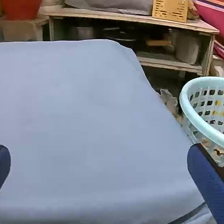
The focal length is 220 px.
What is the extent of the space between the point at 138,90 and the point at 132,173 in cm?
19.8

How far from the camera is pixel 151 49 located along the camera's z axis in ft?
3.42

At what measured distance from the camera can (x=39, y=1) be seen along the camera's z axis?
901mm

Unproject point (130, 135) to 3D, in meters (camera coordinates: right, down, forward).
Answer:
(0.024, 0.030, 0.281)

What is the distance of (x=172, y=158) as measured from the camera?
0.25m

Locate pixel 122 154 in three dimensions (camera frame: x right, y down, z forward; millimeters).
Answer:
(12, 50, 251)

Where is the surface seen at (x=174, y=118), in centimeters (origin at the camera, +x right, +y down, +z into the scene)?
(9.4, 1.2, 31.7)

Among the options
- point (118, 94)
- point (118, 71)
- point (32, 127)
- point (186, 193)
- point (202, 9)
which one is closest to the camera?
point (186, 193)

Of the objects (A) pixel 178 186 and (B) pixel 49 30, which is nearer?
(A) pixel 178 186

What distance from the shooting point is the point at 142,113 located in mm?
326

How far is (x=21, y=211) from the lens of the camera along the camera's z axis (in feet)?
0.57

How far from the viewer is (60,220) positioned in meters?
0.18

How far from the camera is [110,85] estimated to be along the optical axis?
0.40 meters

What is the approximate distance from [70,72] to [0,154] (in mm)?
366

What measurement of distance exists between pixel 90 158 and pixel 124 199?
0.07 metres

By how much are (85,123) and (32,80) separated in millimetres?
177

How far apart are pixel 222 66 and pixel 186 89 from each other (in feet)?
3.70

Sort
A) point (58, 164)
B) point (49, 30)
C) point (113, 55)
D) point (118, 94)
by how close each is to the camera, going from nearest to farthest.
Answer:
point (58, 164)
point (118, 94)
point (113, 55)
point (49, 30)

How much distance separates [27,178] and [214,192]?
18.3cm

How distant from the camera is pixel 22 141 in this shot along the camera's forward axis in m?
0.25

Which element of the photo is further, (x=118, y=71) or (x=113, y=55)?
(x=113, y=55)

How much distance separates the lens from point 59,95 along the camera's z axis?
1.181 feet

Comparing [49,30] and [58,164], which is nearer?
[58,164]
